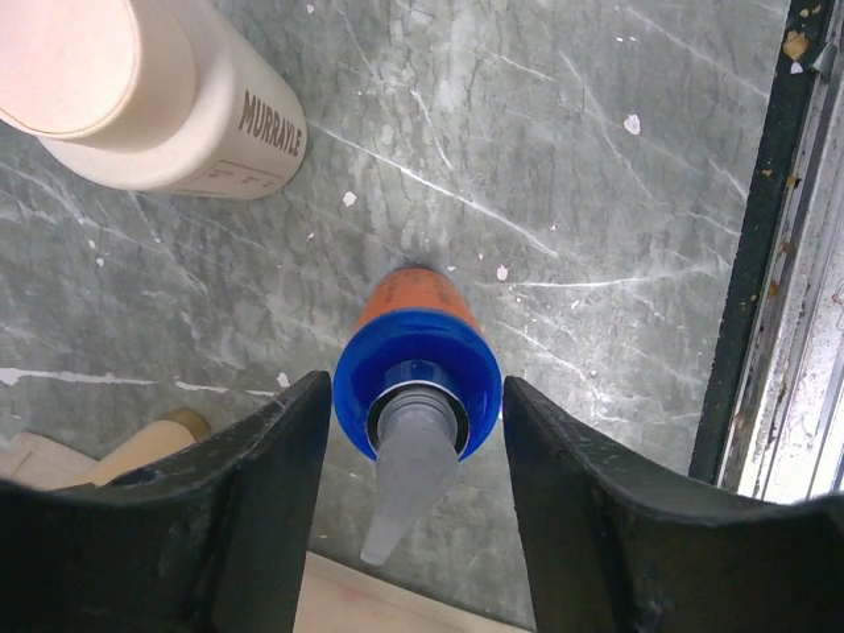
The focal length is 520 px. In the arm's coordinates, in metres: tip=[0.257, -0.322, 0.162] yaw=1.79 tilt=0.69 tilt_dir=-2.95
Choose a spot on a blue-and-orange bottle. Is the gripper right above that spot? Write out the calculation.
Blue-and-orange bottle: pixel (418, 384)
Going straight down, the gripper lands at: (425, 385)
Gap right in the image: about -0.002 m
Gap up in the image: about 0.002 m
Image right, in the arm's axes = (cos(yaw), sin(yaw)) = (cos(1.79), sin(1.79)) = (-0.217, 0.976)
Image up, in the arm's axes = (-sin(yaw), cos(yaw)) = (-0.976, -0.217)
Move = gap right * image right + gap up * image up = -0.002 * (-0.217, 0.976) + 0.002 * (-0.976, -0.217) = (-0.002, -0.002) m
Target = tip + move = (0.257, -0.322) + (-0.002, -0.002) = (0.255, -0.324) m
Distance to move = sqrt((-0.002)^2 + (-0.002)^2) = 0.003 m
Lined up (within 0.02 m)? 0.003 < 0.02, so yes
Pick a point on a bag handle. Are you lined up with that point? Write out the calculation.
Bag handle: pixel (157, 442)
Going straight down, the gripper lands at: (425, 385)
Gap right in the image: about -0.138 m
Gap up in the image: about -0.066 m
Image right, in the arm's axes = (cos(yaw), sin(yaw)) = (cos(1.79), sin(1.79)) = (-0.217, 0.976)
Image up, in the arm's axes = (-sin(yaw), cos(yaw)) = (-0.976, -0.217)
Move = gap right * image right + gap up * image up = -0.138 * (-0.217, 0.976) + (-0.066) * (-0.976, -0.217) = (0.094, -0.120) m
Target = tip + move = (0.257, -0.322) + (0.094, -0.120) = (0.351, -0.442) m
Distance to move = sqrt(0.094^2 + (-0.120)^2) = 0.152 m
Lined up (within 0.02 m)? 0.152 >= 0.02, so no
